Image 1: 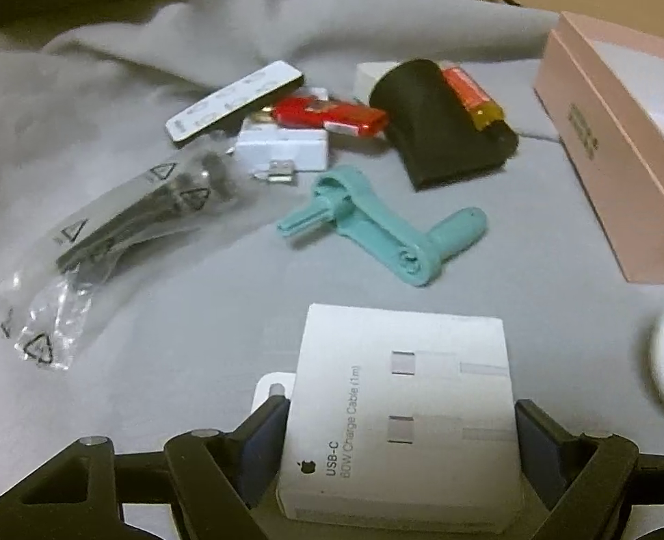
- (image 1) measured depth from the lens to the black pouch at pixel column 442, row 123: 26.7 centimetres
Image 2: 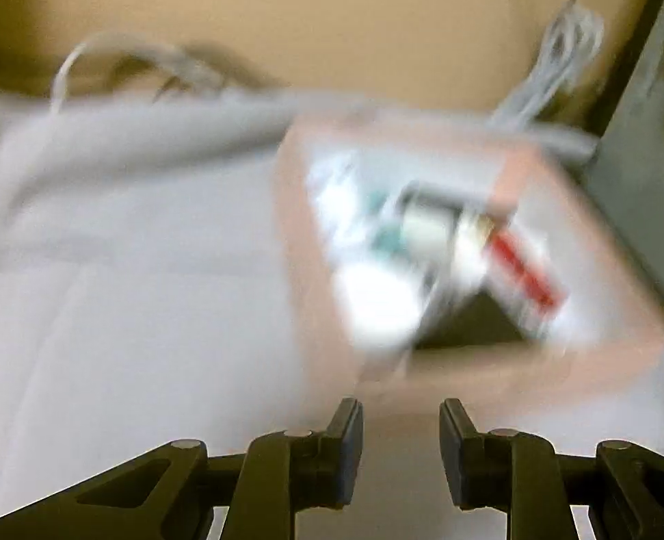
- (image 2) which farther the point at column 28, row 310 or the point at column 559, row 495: the point at column 28, row 310
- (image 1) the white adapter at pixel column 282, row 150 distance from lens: 26.5 centimetres
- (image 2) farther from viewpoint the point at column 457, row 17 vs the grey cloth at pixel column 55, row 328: the point at column 457, row 17
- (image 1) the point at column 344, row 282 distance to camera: 21.9 centimetres
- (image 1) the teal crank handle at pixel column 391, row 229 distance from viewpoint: 21.7 centimetres
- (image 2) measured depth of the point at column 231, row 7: 37.6 centimetres
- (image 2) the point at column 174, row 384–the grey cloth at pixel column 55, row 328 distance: 7.9 centimetres
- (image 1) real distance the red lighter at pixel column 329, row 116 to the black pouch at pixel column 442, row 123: 6.1 centimetres
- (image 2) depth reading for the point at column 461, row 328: 27.8 centimetres
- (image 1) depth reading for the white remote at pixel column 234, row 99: 29.3 centimetres
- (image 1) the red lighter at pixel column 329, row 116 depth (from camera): 27.1 centimetres
